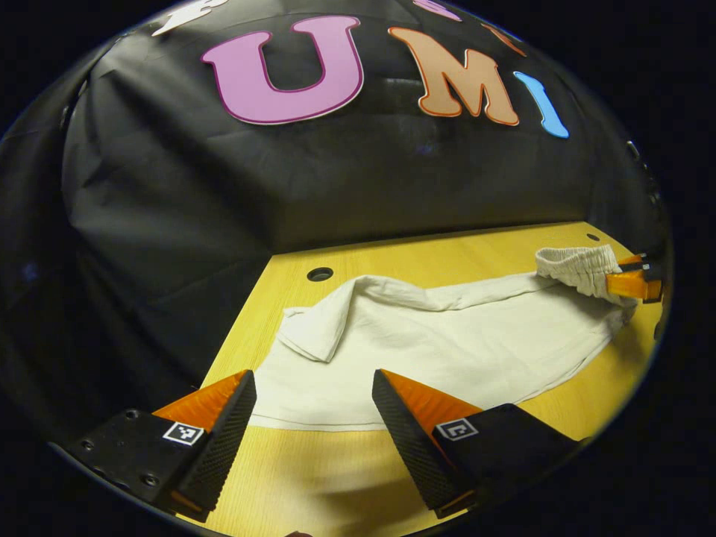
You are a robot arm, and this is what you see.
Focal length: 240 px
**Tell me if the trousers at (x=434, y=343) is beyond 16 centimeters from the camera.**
Yes

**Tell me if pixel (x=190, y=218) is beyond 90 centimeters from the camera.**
No

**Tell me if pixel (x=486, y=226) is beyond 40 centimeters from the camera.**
Yes

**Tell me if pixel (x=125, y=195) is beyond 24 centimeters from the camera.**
Yes

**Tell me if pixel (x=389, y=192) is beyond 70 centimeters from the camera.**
No

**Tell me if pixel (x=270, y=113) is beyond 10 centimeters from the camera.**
Yes

